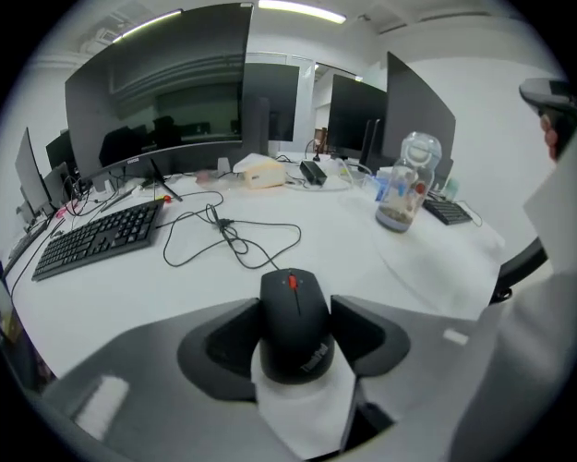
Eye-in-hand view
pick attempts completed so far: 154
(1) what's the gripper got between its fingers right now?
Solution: it's got a black thinkpad mouse between its fingers.
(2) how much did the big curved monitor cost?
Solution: i can't tell what the monitor cost from a photo.
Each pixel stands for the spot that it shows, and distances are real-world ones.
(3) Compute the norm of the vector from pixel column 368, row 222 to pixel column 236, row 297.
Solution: 10.2 inches
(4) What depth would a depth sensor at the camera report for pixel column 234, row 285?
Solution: 5.3 inches
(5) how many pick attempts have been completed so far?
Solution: 154 pick attempts
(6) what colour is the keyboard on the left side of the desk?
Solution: the keyboard on the left is black.
